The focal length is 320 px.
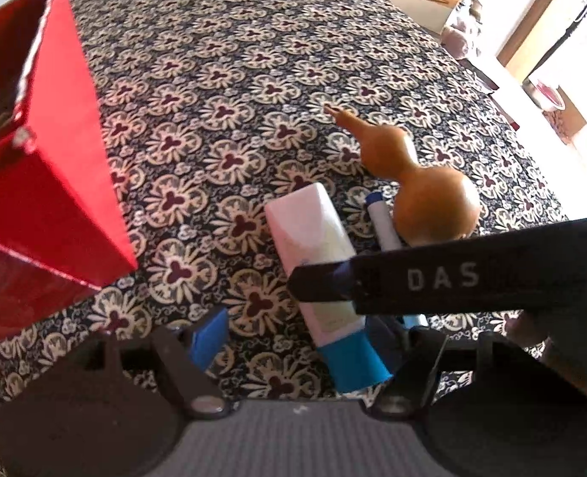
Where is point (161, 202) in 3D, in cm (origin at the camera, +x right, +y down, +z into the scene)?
(-9.1, -2.4, 20.3)

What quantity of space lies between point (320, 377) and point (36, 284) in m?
0.17

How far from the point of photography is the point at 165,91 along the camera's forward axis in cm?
24.5

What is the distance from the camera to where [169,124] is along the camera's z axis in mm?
230

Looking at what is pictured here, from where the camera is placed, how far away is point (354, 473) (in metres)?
0.04

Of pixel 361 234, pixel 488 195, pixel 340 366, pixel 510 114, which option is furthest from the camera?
pixel 510 114

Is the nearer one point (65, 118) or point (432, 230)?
point (65, 118)

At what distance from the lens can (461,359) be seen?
0.08 m

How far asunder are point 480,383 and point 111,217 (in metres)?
0.18

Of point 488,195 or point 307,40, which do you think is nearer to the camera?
point 488,195

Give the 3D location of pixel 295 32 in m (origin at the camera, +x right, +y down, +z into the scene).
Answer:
(0.001, -0.233, 0.305)

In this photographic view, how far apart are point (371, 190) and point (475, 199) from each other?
0.08 metres

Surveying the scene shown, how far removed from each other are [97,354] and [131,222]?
13.6 cm

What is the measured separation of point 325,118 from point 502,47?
54.90 inches

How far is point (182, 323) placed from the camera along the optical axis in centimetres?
17.5

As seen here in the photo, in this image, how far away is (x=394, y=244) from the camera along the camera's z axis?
19.8 centimetres

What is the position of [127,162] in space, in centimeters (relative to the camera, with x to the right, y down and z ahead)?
(-12.7, -5.7, 21.2)

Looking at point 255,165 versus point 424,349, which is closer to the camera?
point 424,349

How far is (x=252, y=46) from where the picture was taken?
28.4cm

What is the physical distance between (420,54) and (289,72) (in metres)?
0.19

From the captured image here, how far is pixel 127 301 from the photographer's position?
0.572 feet

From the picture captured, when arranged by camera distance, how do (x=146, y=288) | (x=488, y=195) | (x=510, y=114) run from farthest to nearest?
1. (x=510, y=114)
2. (x=488, y=195)
3. (x=146, y=288)

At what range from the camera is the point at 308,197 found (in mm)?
187
